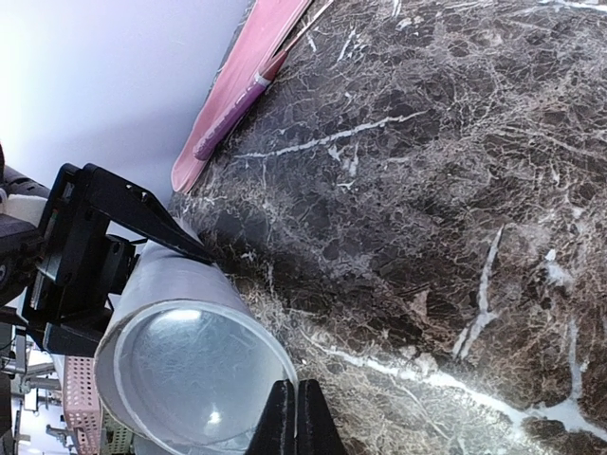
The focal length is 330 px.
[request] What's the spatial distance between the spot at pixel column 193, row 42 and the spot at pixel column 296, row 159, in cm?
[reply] roughly 51.9 centimeters
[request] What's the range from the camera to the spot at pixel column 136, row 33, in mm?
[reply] roughly 546 millimeters
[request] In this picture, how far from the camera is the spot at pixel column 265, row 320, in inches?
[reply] roughly 11.3 inches
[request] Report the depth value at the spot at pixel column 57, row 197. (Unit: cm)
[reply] roughly 14.9 centimeters
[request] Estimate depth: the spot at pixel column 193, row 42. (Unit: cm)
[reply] roughly 61.7 centimeters
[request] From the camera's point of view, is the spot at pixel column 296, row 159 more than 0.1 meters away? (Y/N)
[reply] Y
